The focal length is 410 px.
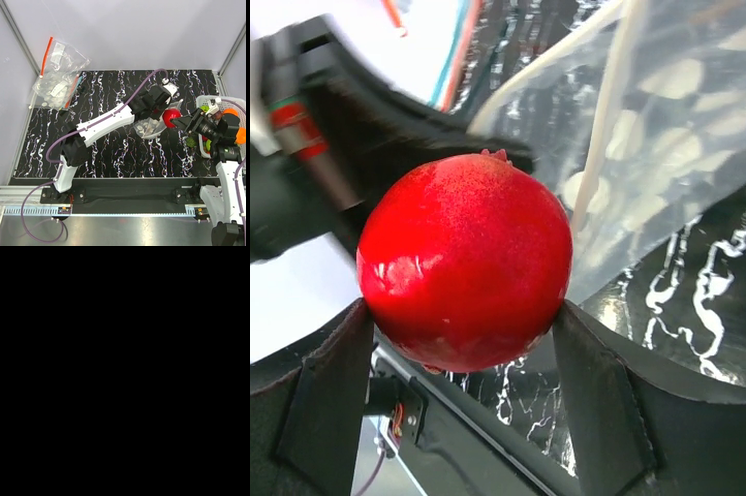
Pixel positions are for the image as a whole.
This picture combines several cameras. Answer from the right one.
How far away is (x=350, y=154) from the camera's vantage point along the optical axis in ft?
0.505

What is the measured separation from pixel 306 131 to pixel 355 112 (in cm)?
2.1

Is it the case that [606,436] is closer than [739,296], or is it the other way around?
[606,436]

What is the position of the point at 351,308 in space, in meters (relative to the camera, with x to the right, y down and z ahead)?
(-0.046, 0.019, 0.124)

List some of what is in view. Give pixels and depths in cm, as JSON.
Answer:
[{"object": "round red fruit", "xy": [466, 264], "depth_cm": 11.2}, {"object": "bag", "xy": [673, 135], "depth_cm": 36.5}]

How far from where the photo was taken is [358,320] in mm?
116

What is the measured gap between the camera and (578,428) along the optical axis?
0.374 ft

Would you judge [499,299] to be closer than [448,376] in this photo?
Yes

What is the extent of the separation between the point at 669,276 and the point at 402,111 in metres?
0.264

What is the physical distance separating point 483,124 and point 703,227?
22.0cm

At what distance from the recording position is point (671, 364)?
0.086 meters

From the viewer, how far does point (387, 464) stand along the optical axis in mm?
657

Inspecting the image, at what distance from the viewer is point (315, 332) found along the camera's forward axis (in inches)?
3.99

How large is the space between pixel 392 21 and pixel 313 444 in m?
0.984

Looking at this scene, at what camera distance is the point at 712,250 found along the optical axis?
1.051 feet

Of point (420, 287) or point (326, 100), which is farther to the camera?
point (326, 100)

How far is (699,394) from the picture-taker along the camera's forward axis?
0.063 metres

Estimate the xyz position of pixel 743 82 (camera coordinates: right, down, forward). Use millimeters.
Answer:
(191, -129, 327)
